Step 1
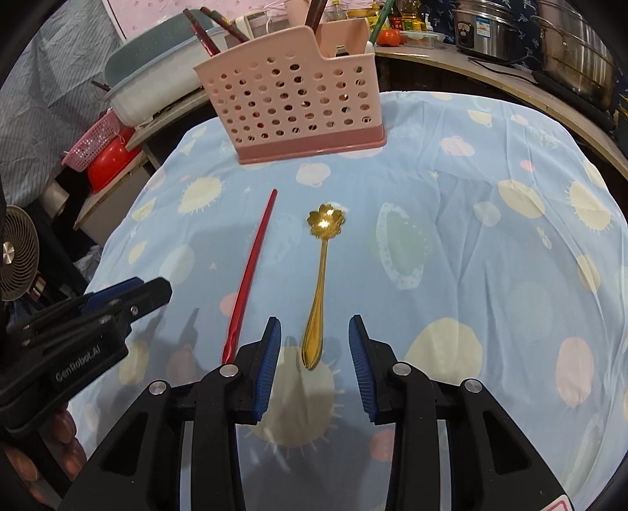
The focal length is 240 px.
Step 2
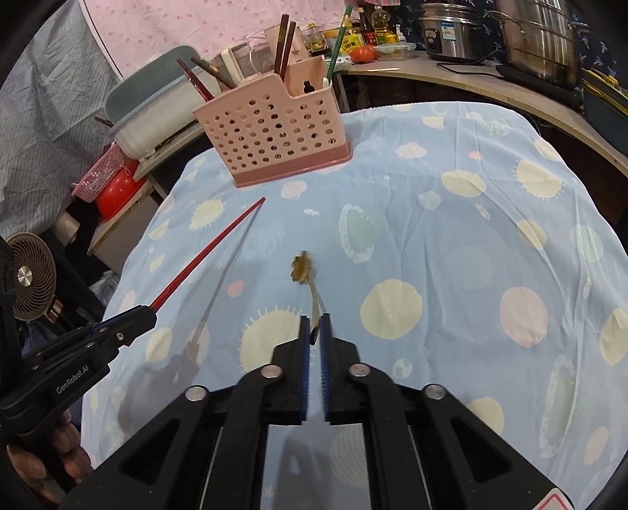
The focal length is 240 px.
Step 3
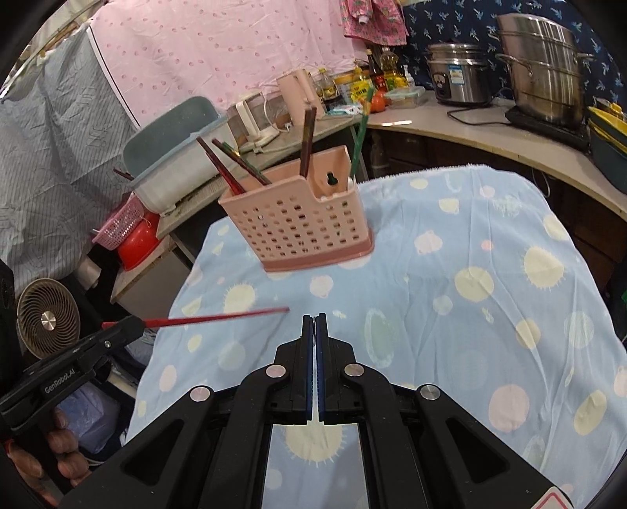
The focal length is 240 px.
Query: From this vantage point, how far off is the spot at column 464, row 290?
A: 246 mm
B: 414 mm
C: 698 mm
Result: A
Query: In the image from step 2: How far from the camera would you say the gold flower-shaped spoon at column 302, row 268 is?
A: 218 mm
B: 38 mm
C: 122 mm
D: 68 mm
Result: A
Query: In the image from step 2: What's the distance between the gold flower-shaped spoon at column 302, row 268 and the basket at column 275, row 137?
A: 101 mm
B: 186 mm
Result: B
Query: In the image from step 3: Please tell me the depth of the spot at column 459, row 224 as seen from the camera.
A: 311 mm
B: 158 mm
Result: A
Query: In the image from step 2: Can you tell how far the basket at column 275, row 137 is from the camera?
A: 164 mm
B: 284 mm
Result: B
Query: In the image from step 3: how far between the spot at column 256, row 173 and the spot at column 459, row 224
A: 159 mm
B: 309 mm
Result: B
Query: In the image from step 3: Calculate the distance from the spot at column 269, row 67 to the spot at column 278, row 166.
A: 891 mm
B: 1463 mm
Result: A
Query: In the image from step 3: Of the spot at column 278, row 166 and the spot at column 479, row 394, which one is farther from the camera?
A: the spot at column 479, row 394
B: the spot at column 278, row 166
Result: B
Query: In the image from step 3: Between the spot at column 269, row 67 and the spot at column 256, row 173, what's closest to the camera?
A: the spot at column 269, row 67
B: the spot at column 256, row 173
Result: B
